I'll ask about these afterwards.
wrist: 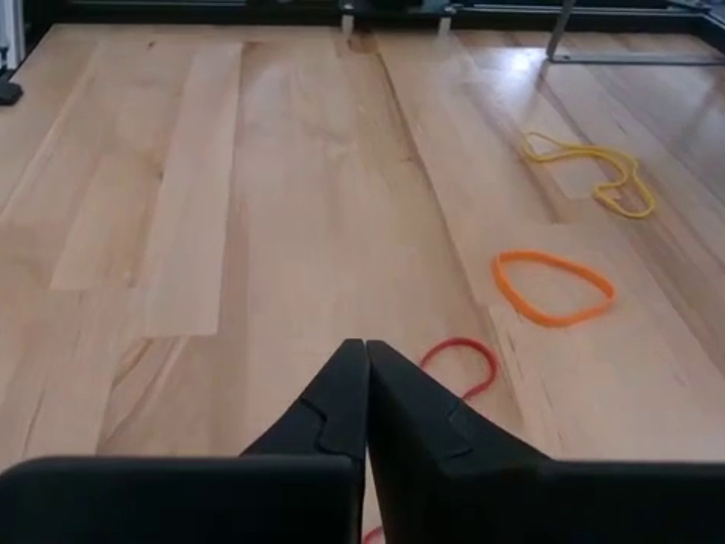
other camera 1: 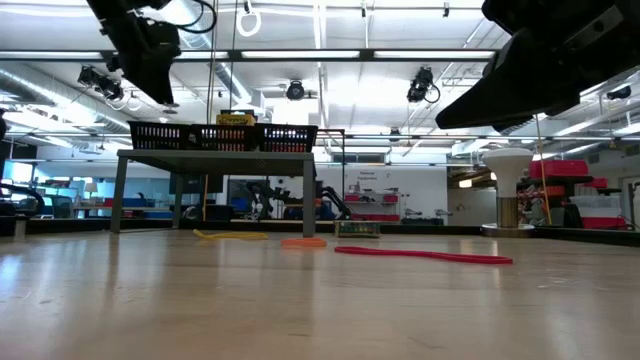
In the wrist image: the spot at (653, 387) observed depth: 9.7 inches
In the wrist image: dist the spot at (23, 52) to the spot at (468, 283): 17.8 inches
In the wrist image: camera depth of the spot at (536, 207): 13.4 inches
